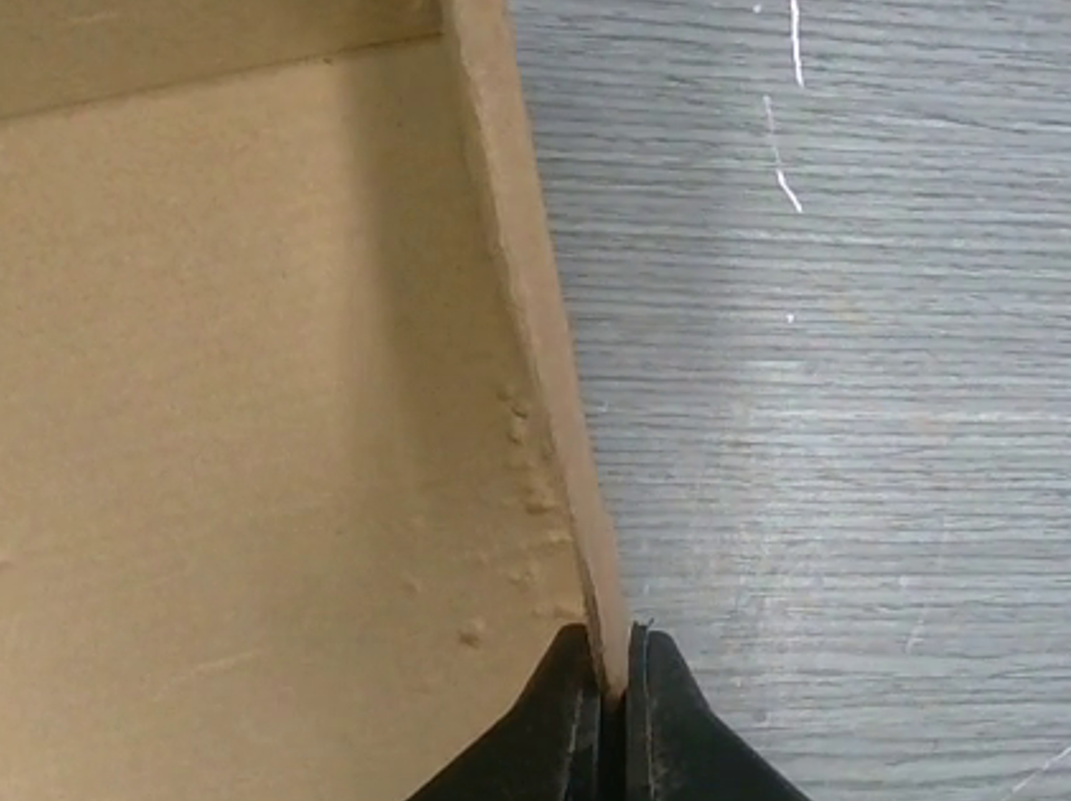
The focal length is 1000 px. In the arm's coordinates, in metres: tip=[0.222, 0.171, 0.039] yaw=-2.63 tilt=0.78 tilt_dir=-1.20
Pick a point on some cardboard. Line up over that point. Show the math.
Cardboard: at (217, 520)
Spot straight below the gripper: (591, 612)
Gap right in the image ≈ -0.063 m
Gap up in the image ≈ 0.017 m
Image right, in the arm's axes = (cos(yaw), sin(yaw)) = (cos(-2.63), sin(-2.63)) = (-0.872, -0.490)
Image up, in the arm's axes = (-sin(yaw), cos(yaw)) = (0.490, -0.872)
Move = gap right * image right + gap up * image up = -0.063 * (-0.872, -0.490) + 0.017 * (0.490, -0.872) = (0.063, 0.016) m
Goal = tip + move = (0.222, 0.171) + (0.063, 0.016) = (0.285, 0.187) m
Length of the move = sqrt(0.063^2 + 0.016^2) = 0.065 m
Lined up to begin with (within 0.02 m)? 0.065 >= 0.02, so no
